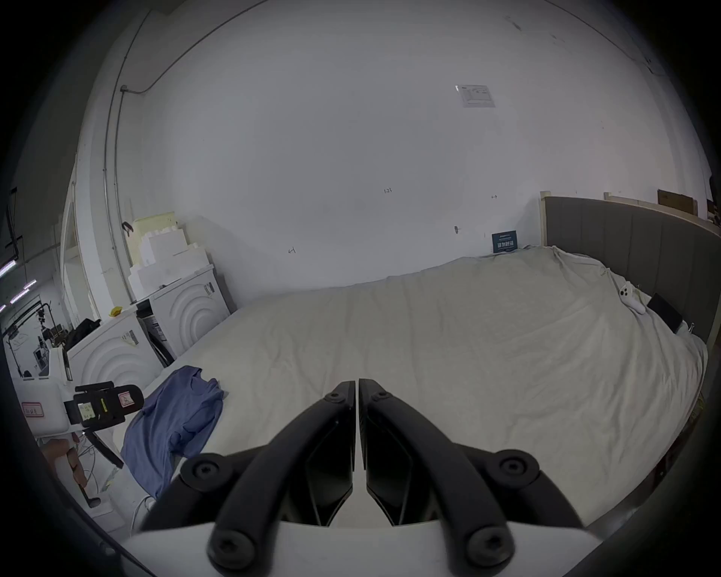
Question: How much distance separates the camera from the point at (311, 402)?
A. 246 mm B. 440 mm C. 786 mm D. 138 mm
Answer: B

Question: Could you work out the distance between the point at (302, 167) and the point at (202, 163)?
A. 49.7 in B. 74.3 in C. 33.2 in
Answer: C

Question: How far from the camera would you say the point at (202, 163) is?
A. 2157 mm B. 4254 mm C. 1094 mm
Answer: C

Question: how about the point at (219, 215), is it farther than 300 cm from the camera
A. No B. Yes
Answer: A

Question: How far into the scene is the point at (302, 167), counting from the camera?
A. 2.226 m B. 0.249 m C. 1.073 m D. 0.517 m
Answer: C

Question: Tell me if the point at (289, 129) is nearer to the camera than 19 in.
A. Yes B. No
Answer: B

